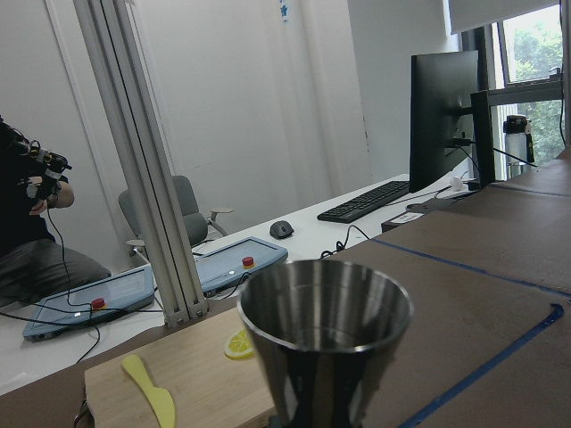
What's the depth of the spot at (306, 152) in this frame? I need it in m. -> 2.834 m
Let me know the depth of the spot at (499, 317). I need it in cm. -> 52.1 cm
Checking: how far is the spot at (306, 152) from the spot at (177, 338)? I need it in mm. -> 2343 mm
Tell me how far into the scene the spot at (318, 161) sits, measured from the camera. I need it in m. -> 2.789 m
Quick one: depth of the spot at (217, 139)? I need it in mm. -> 2681 mm
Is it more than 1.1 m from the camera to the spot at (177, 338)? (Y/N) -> N
